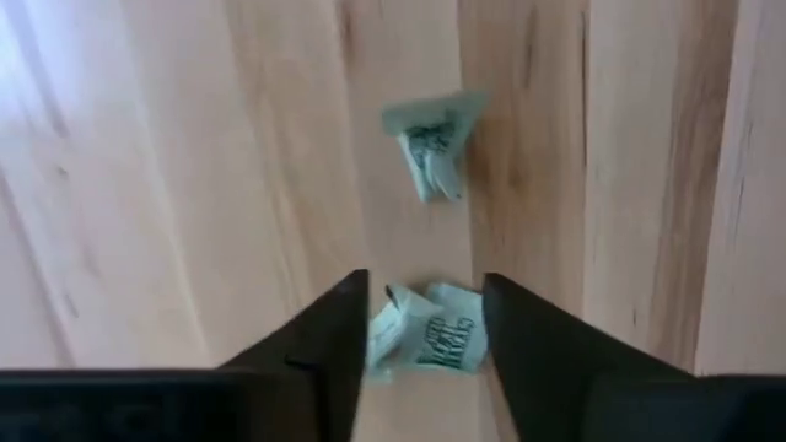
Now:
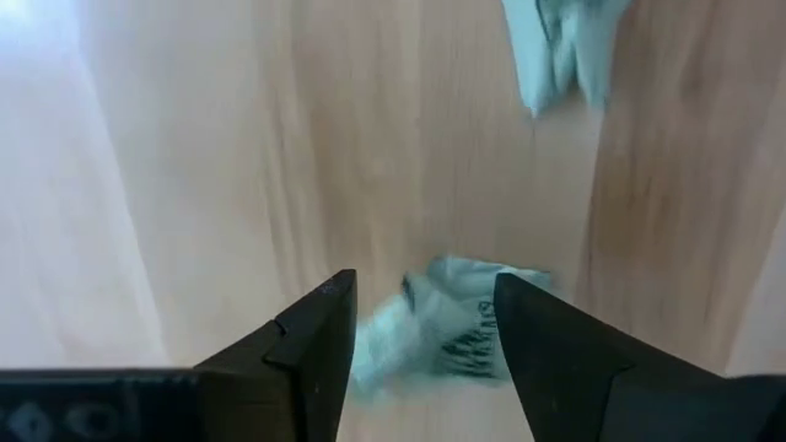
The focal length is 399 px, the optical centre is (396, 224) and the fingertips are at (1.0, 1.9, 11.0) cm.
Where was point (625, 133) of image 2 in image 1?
[483, 209]
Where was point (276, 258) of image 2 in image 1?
[281, 293]
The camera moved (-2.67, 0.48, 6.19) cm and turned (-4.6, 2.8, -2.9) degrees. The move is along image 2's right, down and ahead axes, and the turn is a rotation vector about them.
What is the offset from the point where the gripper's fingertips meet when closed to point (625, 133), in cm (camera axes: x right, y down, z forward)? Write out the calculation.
Match in image 1: (483, 209)
Lens distortion: small
Corrected for the turn = (483, 209) rotated by (4.6, -2.8, 2.9) degrees = (465, 181)
Disparity in x = 465 - 625 = -160 px
Pixels from centre = 465 - 396 = 69 px
Depth = (focal length * move right - pixels from centre * move ahead) / disparity = (399 * (-2.67) - 69 * 6.19) / (-160) = (-1065.33 - 427.11) / (-160) = -1492.44 / (-160) = 9.3 cm
Right of the camera = (x - centre x) * depth / focal length = (625 - 396) * 9.3 / 399 = 5.3 cm
Down from the camera = (y - centre y) * depth / focal length = (133 - 224) * 9.3 / 399 = -2.1 cm
From the fingertips = (right, down, depth) - fingertips = (5.3, -2.1, 9.3) - (1.0, 1.9, 11.0) = (4.3, -4.0, -1.7) cm
If I closed now, would that point be between the fingertips? no
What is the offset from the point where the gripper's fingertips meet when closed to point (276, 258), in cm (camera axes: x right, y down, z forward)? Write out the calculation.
Match in image 1: (281, 293)
Lens distortion: small
Corrected for the turn = (281, 293) rotated by (4.6, -2.8, 2.9) degrees = (258, 255)
Disparity in x = 258 - 276 = -18 px
Pixels from centre = 258 - 396 = -138 px
Depth = (focal length * move right - pixels from centre * move ahead) / disparity = (399 * (-2.67) - (-138) * 6.19) / (-18) = (-1065.33 - (-854.22)) / (-18) = -211.11 / (-18) = 11.7 cm
Right of the camera = (x - centre x) * depth / focal length = (276 - 396) * 11.7 / 399 = -3.5 cm
Down from the camera = (y - centre y) * depth / focal length = (258 - 224) * 11.7 / 399 = 1.0 cm
From the fingertips = (right, down, depth) - fingertips = (-3.5, 1.0, 11.7) - (1.0, 1.9, 11.0) = (-4.5, -0.9, 0.7) cm
If I closed now, would that point be between the fingertips? maybe
